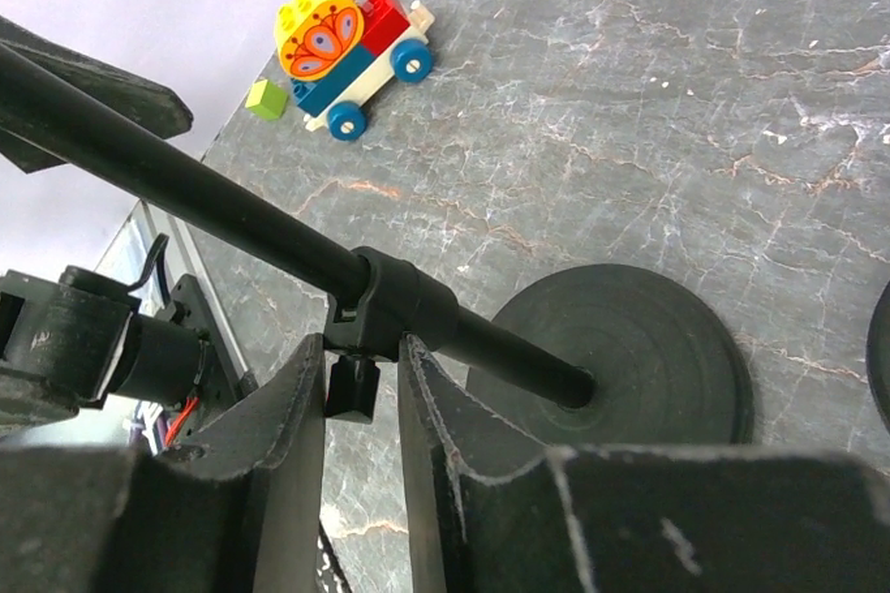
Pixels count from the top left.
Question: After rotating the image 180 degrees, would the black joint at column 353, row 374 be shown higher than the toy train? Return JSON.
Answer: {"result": "yes"}

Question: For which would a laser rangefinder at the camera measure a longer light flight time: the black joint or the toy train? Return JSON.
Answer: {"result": "the toy train"}

